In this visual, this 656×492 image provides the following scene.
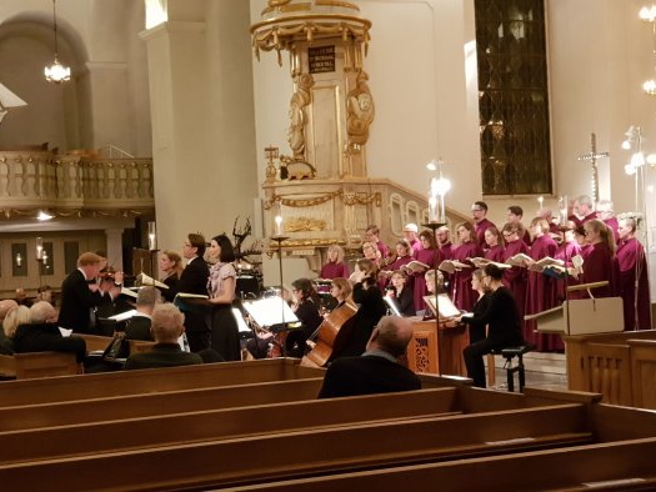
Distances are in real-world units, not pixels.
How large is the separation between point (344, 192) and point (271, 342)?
14.7ft

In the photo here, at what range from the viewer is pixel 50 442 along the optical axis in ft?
14.8

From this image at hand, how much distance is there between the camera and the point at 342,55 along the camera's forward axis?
16155 mm

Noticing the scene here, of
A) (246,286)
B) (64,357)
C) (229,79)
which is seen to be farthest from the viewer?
(229,79)

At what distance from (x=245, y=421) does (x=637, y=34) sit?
16054 millimetres

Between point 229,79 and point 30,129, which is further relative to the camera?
point 30,129

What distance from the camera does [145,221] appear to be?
24.3 metres

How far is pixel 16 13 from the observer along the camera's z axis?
24.1 m

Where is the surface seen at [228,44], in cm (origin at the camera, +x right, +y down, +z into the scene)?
(-178, -360, 2103)

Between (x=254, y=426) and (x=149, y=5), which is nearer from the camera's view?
(x=254, y=426)

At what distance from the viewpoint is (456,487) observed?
11.8ft

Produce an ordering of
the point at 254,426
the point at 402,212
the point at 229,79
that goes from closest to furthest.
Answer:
the point at 254,426 → the point at 402,212 → the point at 229,79

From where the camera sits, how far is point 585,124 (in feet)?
67.1

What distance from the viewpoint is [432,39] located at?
17761 millimetres

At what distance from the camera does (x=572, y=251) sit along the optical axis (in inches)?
486

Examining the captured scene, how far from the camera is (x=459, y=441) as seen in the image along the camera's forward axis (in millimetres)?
4530

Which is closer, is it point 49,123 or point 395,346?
point 395,346

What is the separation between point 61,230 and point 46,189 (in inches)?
120

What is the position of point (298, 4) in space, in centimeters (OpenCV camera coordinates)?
(-39, -316, 1544)

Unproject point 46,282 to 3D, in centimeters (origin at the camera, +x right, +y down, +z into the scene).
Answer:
(-583, 77, 2433)

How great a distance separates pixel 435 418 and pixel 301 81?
11.7 meters

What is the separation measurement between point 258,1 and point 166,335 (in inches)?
492

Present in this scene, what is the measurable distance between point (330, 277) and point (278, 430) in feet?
31.2
